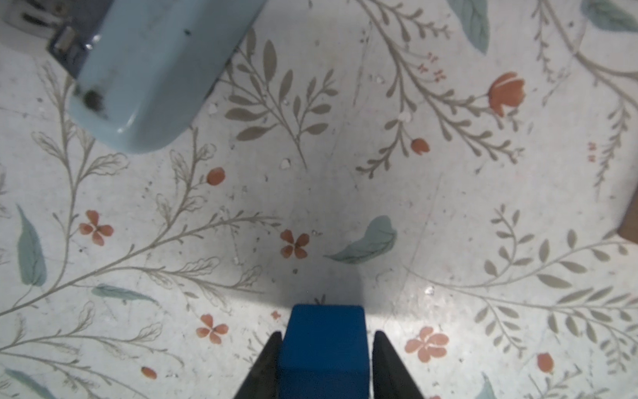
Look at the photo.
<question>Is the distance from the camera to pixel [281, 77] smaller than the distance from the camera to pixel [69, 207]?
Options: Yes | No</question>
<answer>Yes</answer>
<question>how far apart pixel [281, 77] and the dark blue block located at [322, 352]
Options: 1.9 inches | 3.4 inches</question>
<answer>3.4 inches</answer>
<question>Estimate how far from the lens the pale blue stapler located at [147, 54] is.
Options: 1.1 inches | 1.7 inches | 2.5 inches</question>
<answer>2.5 inches</answer>
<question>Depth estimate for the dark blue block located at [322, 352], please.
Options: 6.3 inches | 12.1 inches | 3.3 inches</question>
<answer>3.3 inches</answer>
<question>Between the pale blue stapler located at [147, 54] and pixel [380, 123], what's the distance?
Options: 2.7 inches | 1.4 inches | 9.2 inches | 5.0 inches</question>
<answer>2.7 inches</answer>
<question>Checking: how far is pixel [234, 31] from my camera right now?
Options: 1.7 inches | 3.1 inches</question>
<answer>3.1 inches</answer>
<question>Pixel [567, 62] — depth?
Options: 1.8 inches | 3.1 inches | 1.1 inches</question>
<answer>3.1 inches</answer>
